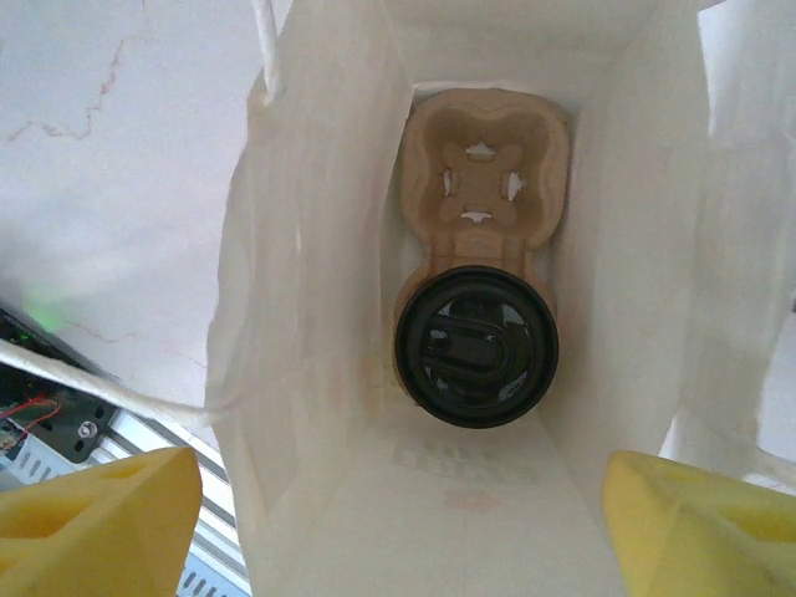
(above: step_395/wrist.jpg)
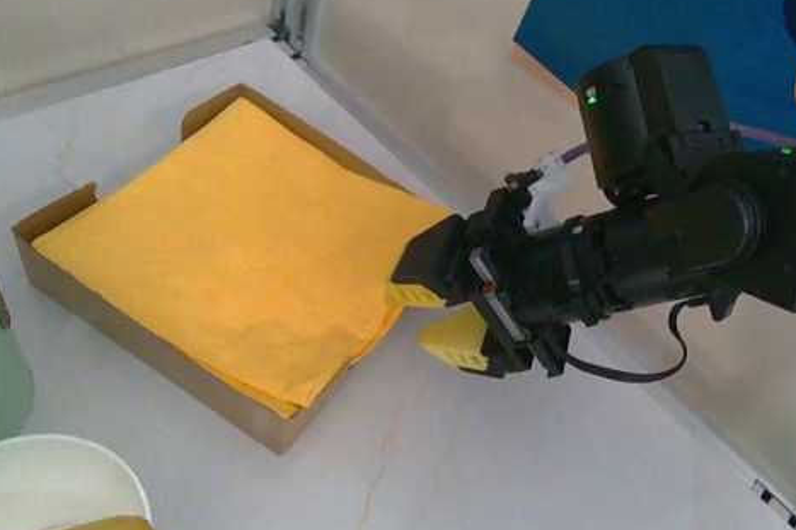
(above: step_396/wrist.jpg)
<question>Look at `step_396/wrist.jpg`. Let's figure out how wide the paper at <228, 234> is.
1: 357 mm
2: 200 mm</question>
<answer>2</answer>
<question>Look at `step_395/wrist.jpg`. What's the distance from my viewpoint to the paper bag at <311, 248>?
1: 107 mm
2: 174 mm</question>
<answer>2</answer>
